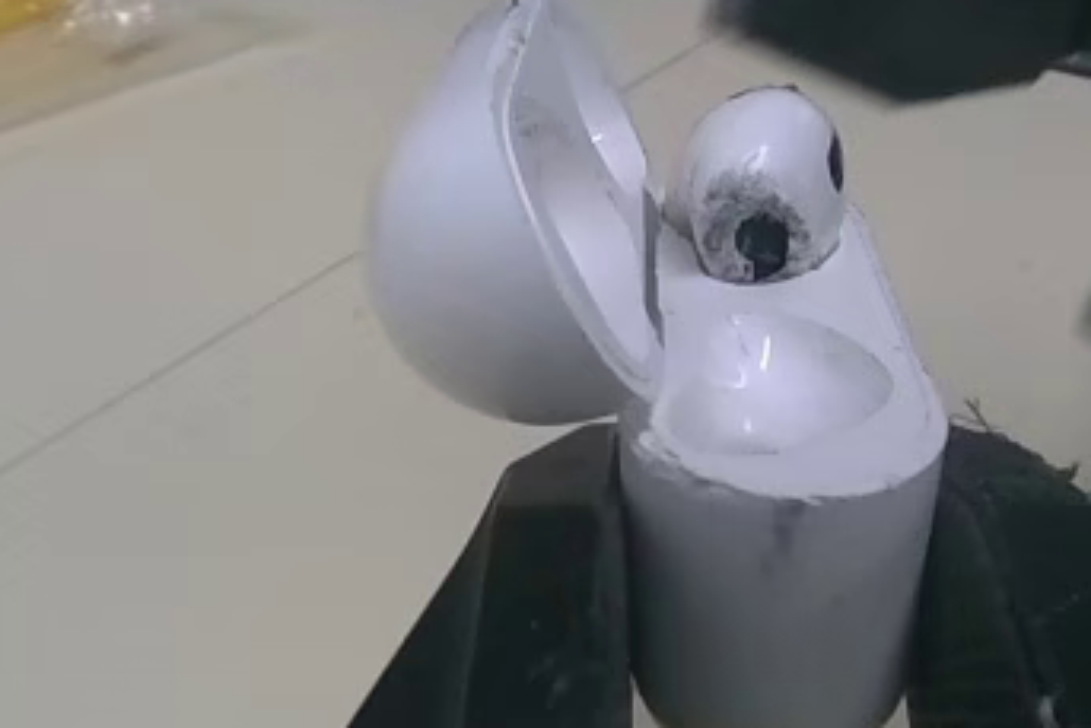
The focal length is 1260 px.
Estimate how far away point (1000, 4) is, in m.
0.13
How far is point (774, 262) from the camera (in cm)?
8.5
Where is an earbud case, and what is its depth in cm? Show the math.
Pixel: (535, 287)
Edge pixels: (460, 43), (902, 669)
Apparent size = sqrt((902 - 460)**2 + (669 - 43)**2) = 766 px
Real size ~ 5.0 cm
Depth = focal length * real size / apparent size = 1260 * 5.0 / 766 = 8.2 cm
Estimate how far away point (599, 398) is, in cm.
8.0
